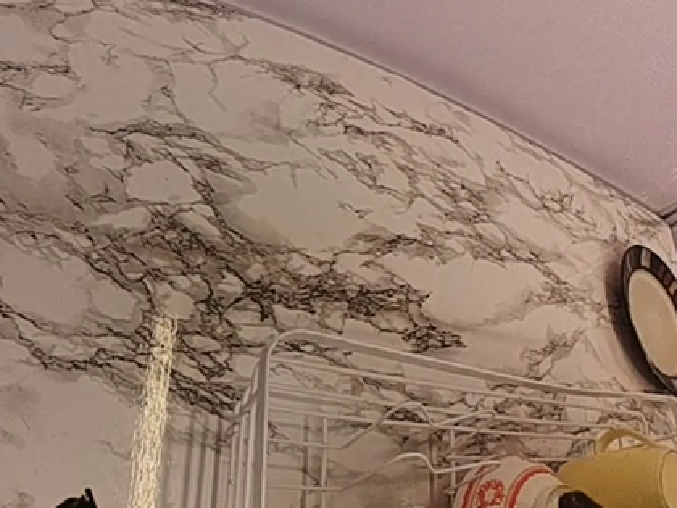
range to the surface at (600, 278): 65 centimetres
depth of the yellow cup @ (634, 481): 35 centimetres
estimated 3D distance, the yellow cup @ (634, 481) to the surface at (155, 129): 47 centimetres
the surface at (608, 86)/the surface at (155, 129) farther from lens: the surface at (608, 86)
3D dist the black-rimmed plate @ (661, 323) to the surface at (340, 455): 57 centimetres
